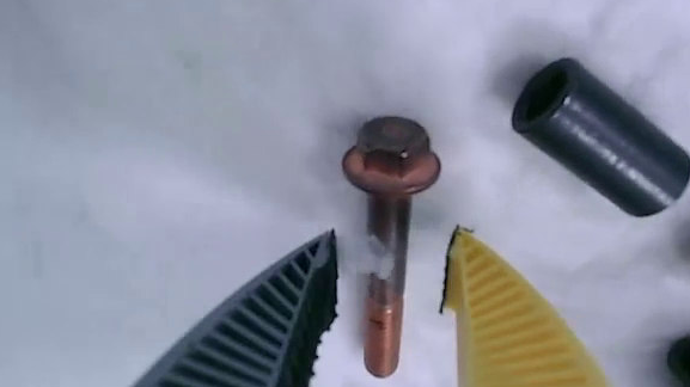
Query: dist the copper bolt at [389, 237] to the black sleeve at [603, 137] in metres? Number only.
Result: 0.048
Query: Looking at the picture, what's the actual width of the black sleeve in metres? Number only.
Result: 0.016
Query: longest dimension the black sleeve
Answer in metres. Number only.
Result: 0.036
